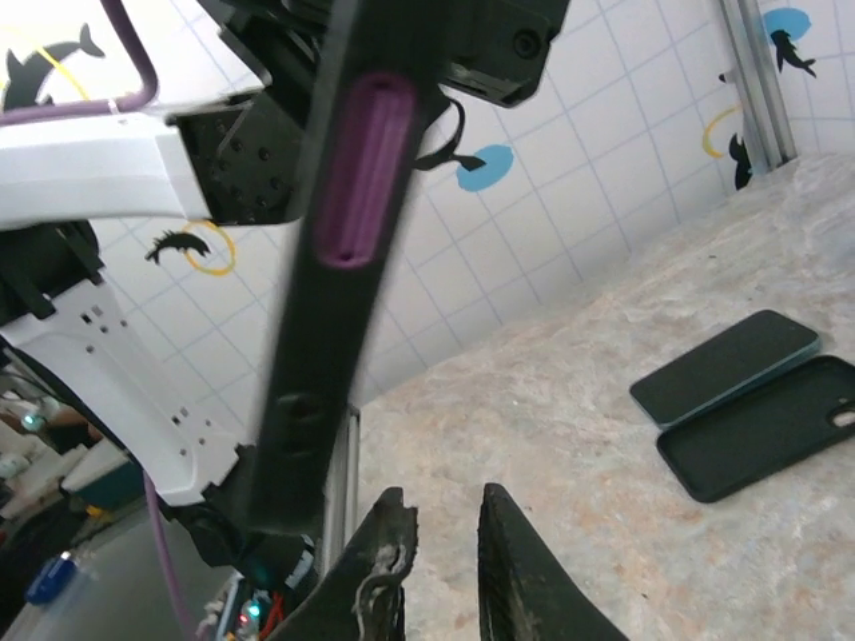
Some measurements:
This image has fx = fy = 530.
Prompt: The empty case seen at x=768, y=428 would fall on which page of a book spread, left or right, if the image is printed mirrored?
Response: left

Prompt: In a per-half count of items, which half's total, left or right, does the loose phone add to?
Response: right

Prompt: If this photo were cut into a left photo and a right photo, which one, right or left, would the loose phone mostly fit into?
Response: right

